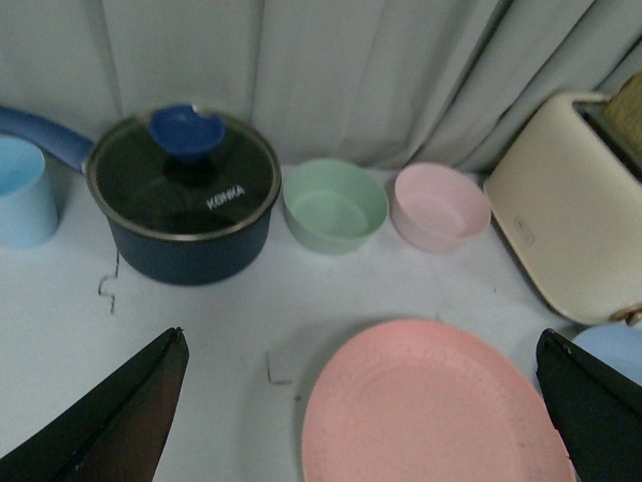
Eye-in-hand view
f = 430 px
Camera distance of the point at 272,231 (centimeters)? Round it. It's about 48 centimeters away.
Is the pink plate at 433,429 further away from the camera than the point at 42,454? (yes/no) Yes
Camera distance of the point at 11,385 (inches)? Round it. Depth: 13 inches.
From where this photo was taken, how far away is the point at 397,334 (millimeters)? 399 millimeters or so.
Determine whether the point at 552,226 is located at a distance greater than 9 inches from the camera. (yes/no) Yes
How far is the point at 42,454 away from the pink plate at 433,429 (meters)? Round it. Approximately 0.36 meters.
